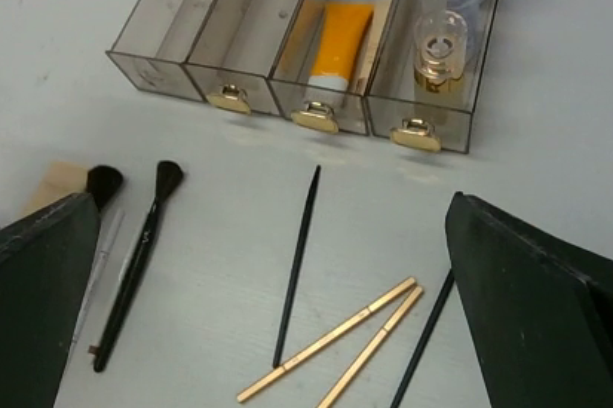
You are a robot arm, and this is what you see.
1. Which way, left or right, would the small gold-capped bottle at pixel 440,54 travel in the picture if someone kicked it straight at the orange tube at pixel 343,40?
Left
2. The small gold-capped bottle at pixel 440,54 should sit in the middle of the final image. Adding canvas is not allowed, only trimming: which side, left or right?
Left
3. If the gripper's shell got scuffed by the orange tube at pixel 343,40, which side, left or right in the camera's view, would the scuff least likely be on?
Left
